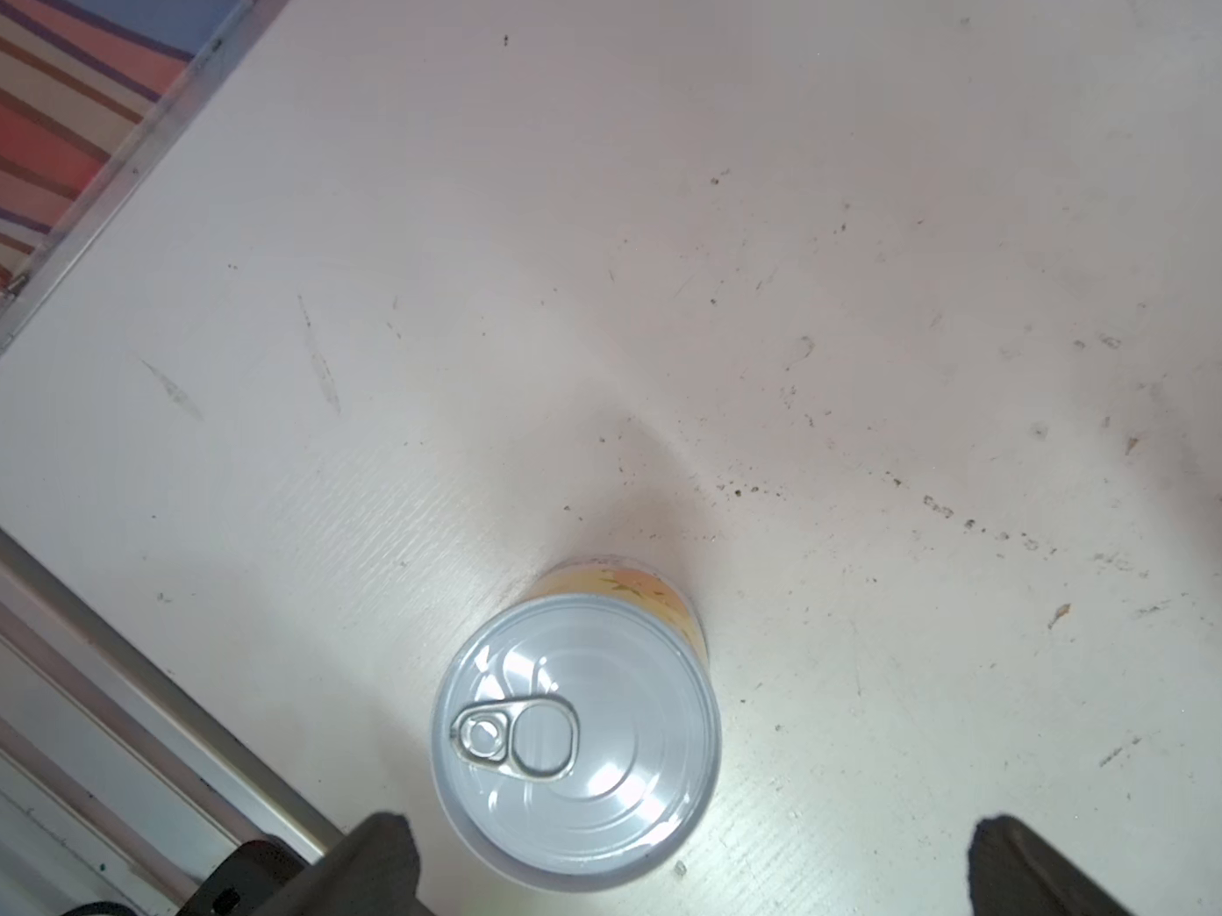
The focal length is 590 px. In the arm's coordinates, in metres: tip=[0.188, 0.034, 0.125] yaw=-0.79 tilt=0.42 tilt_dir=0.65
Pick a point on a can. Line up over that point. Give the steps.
Can: at (578, 720)
Going straight down, the gripper lands at: (676, 713)
Gap right in the image ≈ -0.025 m
Gap up in the image ≈ -0.002 m
Image right, in the arm's axes = (cos(yaw), sin(yaw)) = (cos(-0.79), sin(-0.79)) = (0.704, -0.710)
Image up, in the arm's axes = (-sin(yaw), cos(yaw)) = (0.710, 0.704)
Move = gap right * image right + gap up * image up = -0.025 * (0.704, -0.710) + (-0.002) * (0.710, 0.704) = (-0.019, 0.016) m
Goal = tip + move = (0.188, 0.034) + (-0.019, 0.016) = (0.169, 0.050) m
Length of the move = sqrt((-0.019)^2 + 0.016^2) = 0.025 m
Lined up already (within 0.02 m)? 0.025 >= 0.02, so no
